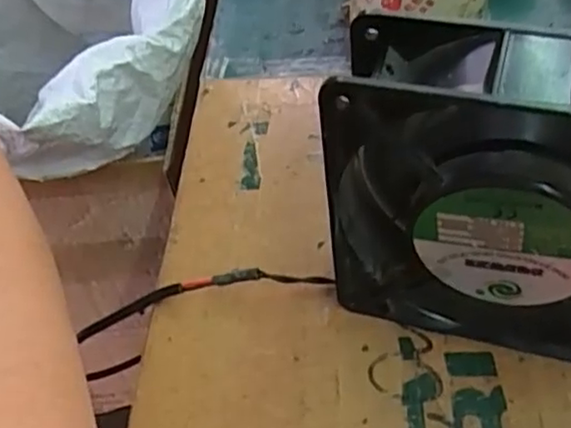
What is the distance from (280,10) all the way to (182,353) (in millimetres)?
256

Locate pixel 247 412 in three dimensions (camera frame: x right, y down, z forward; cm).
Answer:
(-1.4, 7.6, 25.1)

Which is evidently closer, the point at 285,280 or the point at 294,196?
the point at 285,280

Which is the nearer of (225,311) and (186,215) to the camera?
(225,311)

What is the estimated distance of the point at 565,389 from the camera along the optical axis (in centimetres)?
24.2

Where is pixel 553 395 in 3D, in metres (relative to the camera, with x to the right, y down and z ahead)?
(0.100, 0.068, 0.241)

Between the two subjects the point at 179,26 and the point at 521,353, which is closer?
the point at 521,353

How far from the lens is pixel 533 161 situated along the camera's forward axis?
0.194m

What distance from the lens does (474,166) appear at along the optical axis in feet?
0.652

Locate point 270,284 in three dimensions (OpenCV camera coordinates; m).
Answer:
(-0.006, 0.031, 0.287)

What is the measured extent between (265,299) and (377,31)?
129 millimetres

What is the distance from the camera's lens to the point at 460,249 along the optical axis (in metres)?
0.220

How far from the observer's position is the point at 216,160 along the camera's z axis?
0.343 meters

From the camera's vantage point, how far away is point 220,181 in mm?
332

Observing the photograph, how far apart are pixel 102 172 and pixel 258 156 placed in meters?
0.177

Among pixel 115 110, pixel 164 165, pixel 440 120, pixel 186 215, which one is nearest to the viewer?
pixel 440 120

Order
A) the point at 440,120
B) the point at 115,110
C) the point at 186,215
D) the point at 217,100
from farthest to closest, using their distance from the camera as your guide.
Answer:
the point at 115,110, the point at 217,100, the point at 186,215, the point at 440,120

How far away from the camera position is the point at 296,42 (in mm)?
406

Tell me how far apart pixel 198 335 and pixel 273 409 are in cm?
4.7

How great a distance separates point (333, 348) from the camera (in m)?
0.265

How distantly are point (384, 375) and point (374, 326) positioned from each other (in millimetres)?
22

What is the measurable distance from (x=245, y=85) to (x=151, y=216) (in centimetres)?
16.4

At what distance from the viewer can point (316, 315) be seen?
0.901 ft
